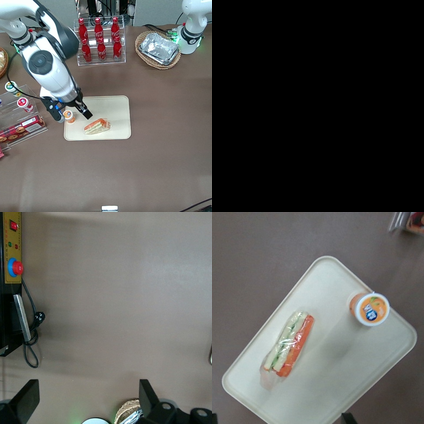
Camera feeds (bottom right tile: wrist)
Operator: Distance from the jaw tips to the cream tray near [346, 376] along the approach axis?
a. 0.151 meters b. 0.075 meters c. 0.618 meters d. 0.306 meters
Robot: d
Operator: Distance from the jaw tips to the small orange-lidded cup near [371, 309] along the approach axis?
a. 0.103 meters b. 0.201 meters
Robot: b
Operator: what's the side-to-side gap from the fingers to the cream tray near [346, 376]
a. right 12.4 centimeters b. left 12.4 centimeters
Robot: a
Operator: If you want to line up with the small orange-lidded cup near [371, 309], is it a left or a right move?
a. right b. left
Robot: a
